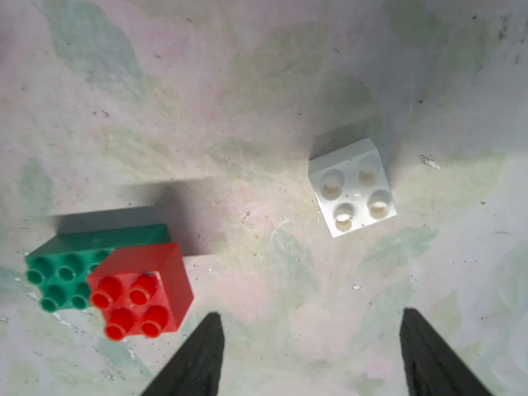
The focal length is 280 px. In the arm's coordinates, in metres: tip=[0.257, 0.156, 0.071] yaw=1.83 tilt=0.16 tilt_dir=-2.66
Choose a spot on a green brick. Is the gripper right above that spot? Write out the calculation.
Green brick: at (70, 255)
Going straight down, the gripper lands at: (311, 224)
Gap right in the picture ≈ -0.118 m
Gap up in the picture ≈ -0.008 m
Picture right, in the arm's axes = (cos(yaw), sin(yaw)) = (cos(1.83), sin(1.83)) = (-0.256, 0.967)
Picture up, in the arm's axes = (-sin(yaw), cos(yaw)) = (-0.967, -0.256)
Move = gap right × picture right + gap up × picture up = -0.118 × (-0.256, 0.967) + (-0.008) × (-0.967, -0.256) = (0.038, -0.112) m
Target = tip + move = (0.257, 0.156) + (0.038, -0.112) = (0.295, 0.044) m
Distance to move = √(0.038² + (-0.112)²) = 0.118 m
Lined up (within 0.02 m)? 0.118 ≥ 0.02, so no
